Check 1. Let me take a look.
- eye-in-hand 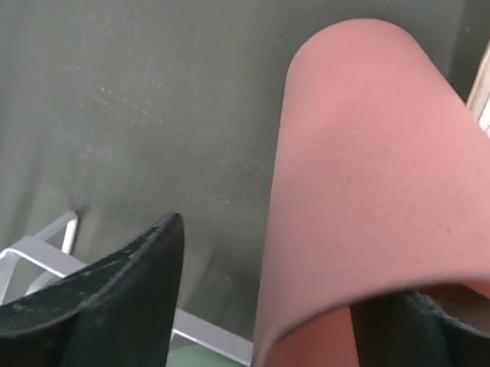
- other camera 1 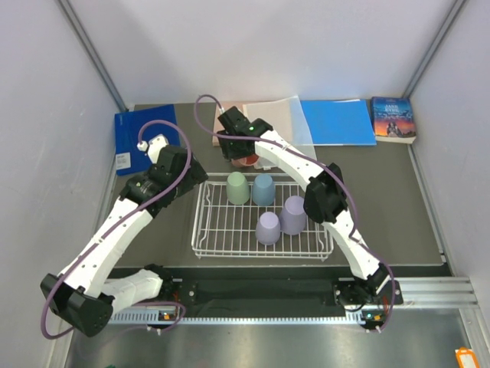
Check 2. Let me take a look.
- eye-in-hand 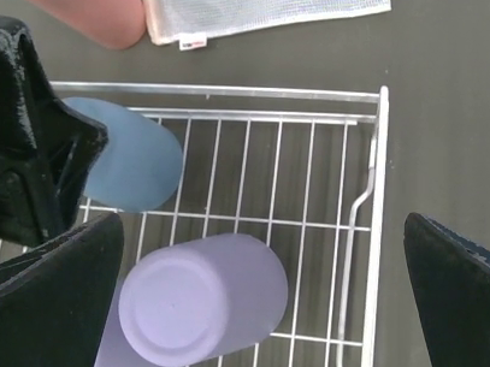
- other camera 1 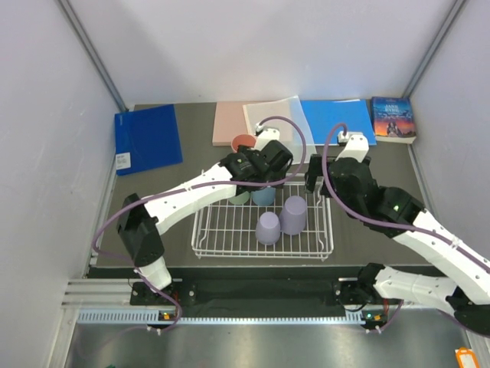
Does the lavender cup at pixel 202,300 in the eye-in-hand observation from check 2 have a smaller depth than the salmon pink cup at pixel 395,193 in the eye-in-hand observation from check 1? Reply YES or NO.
NO.
